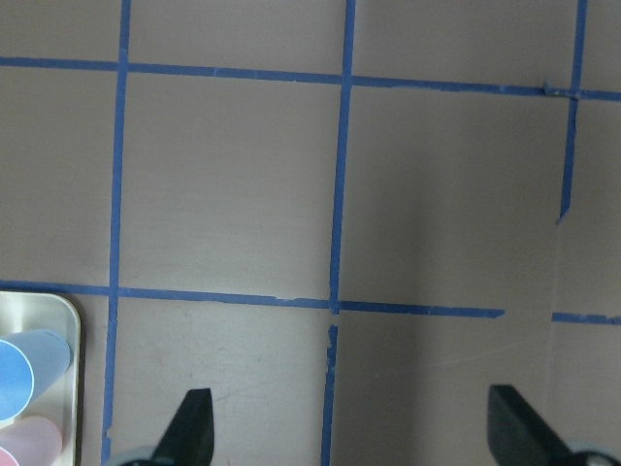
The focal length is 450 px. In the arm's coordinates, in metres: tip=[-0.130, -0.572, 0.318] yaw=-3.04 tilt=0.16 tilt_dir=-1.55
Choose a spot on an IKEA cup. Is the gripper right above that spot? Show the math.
IKEA cup: at (35, 356)
Where the gripper would land: (324, 303)
Offset right in the image: about -0.269 m
Offset up in the image: about -0.038 m
Image right, in the arm's axes = (cos(yaw), sin(yaw)) = (cos(-3.04), sin(-3.04)) = (-0.995, -0.101)
Image up, in the arm's axes = (-sin(yaw), cos(yaw)) = (0.101, -0.995)
Move = offset right * image right + offset up * image up = -0.269 * (-0.995, -0.101) + (-0.038) * (0.101, -0.995) = (0.264, 0.065) m
Goal = tip + move = (-0.130, -0.572) + (0.264, 0.065) = (0.134, -0.507) m
Length of the move = sqrt(0.264^2 + 0.065^2) = 0.272 m
Lined up (within 0.02 m)? 0.272 >= 0.02, so no
